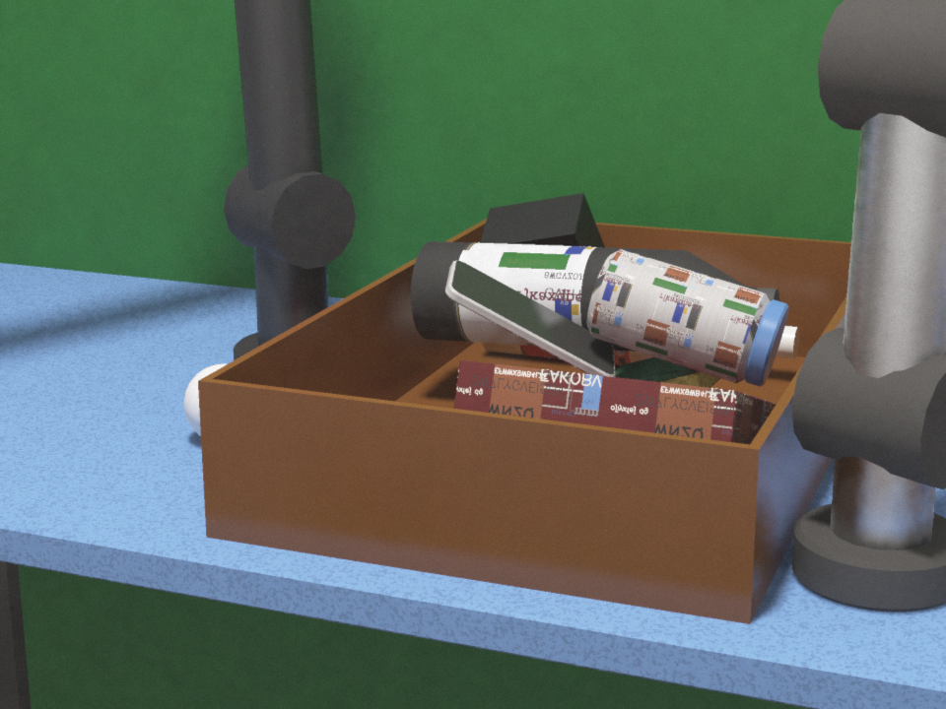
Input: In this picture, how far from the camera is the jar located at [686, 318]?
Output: 1.26 m
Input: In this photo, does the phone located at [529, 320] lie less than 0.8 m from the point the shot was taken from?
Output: No
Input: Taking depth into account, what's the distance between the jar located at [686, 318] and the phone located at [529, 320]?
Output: 0.12 m
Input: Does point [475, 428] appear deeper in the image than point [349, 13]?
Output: No
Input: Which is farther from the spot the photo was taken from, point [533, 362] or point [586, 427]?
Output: Point [533, 362]
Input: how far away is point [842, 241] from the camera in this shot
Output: 1.57 m
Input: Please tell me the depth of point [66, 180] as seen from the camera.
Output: 1.94 m
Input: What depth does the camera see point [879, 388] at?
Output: 1.05 m
